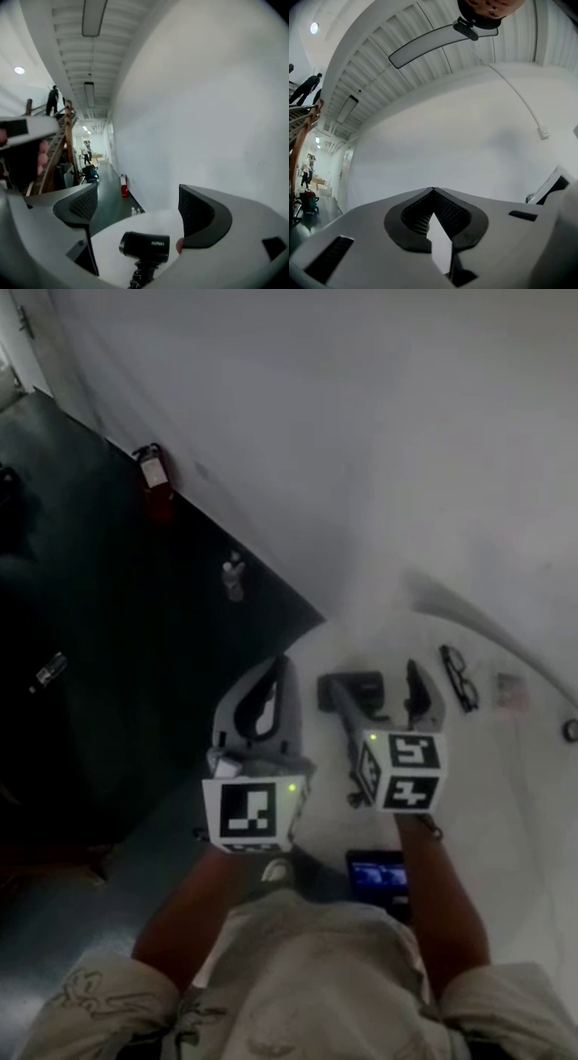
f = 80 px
> Which is further into the scene, the spot at pixel (142,90) or the spot at pixel (105,214)?
The spot at pixel (105,214)
> Is it the spot at pixel (140,84) or the spot at pixel (80,95) that's farther from the camera?
The spot at pixel (80,95)
> Give me the difference in range between the spot at pixel (75,173) and the spot at pixel (213,139), the first being farther.
1507 mm
> If I drew a straight line from the spot at pixel (75,173) to the spot at pixel (142,90), how long would it be?
2534 mm
